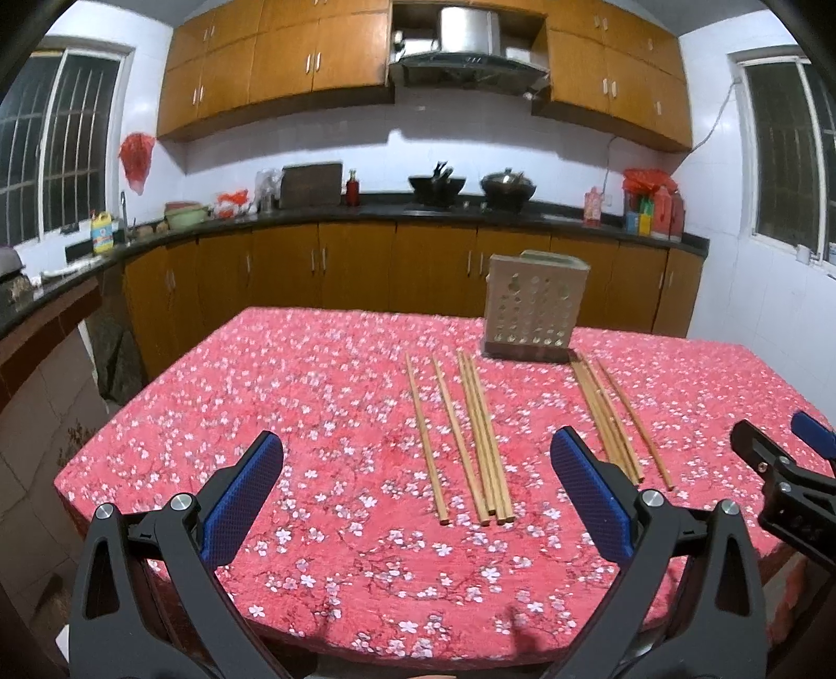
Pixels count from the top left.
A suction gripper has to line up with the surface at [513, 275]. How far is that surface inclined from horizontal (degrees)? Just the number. 83
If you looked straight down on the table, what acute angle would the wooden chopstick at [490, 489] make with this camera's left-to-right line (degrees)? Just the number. 90
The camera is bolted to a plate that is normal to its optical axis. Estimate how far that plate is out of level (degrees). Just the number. 64
